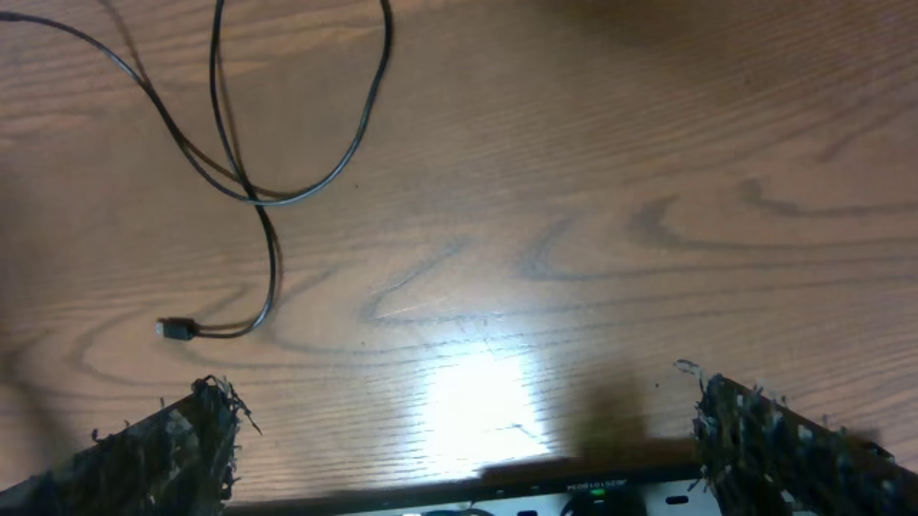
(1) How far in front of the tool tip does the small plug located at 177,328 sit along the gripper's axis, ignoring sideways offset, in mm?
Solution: ~280 millimetres
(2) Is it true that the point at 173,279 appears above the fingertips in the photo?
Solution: yes
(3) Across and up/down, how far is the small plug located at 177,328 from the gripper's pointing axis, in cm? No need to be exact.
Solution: left by 25 centimetres, then down by 16 centimetres
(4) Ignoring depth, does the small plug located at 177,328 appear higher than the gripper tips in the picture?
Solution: yes
